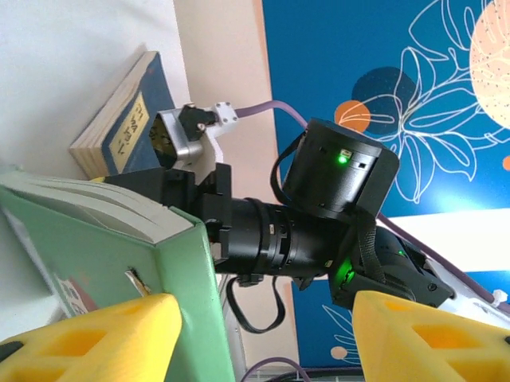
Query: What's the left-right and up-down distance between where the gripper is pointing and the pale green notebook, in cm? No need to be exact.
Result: left: 3 and up: 1
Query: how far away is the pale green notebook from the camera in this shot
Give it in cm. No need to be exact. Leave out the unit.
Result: 10
